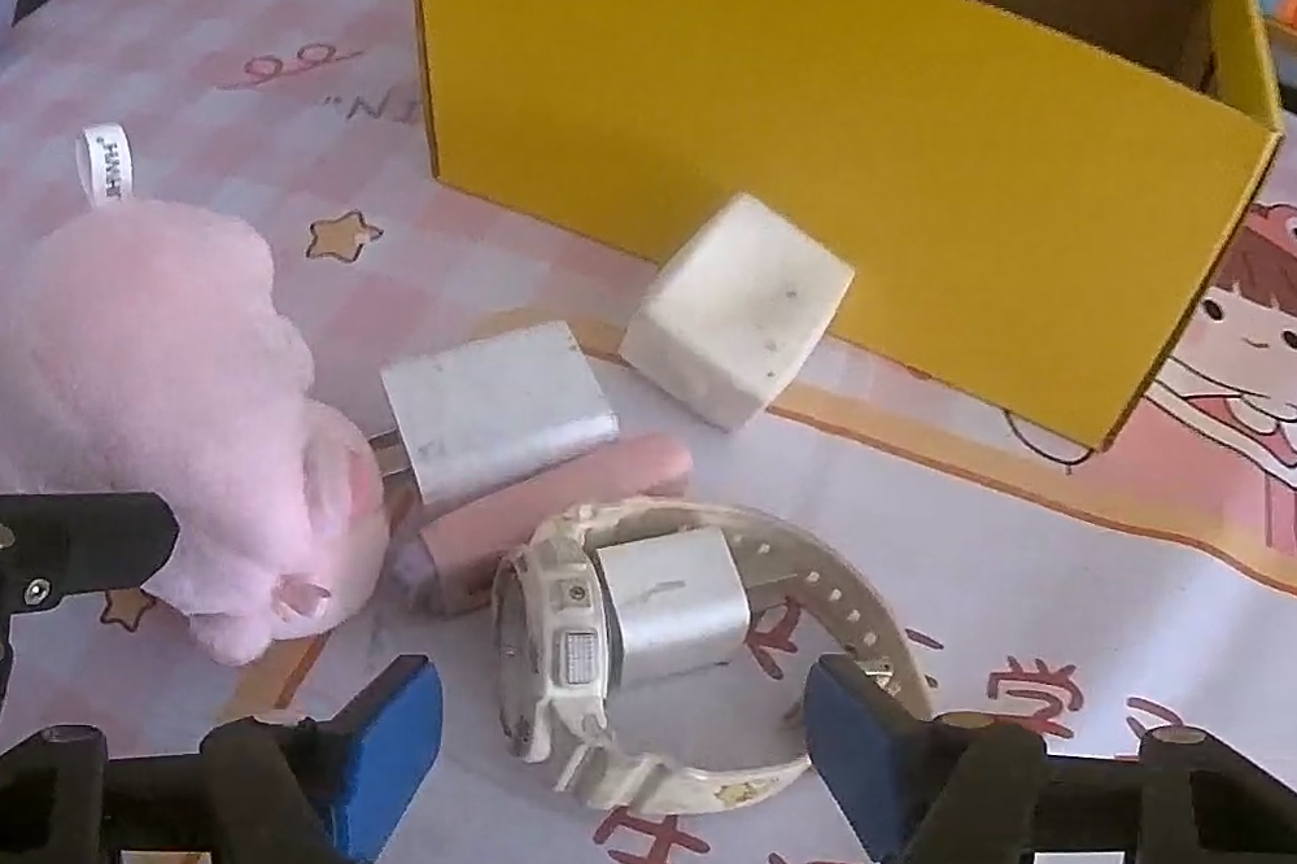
Would the white block at [730, 322] make it through a 70 mm-wide passage? True or false?
=> true
What depth would a depth sensor at the camera report for the white watch at [551, 609]?
=> about 177 mm
Please tell me the depth of the white block at [730, 322] as seen from the camera.
=> about 245 mm
What is the distance between the white block at [730, 322] and the white watch at [551, 609], measured point to point?
=> about 100 mm
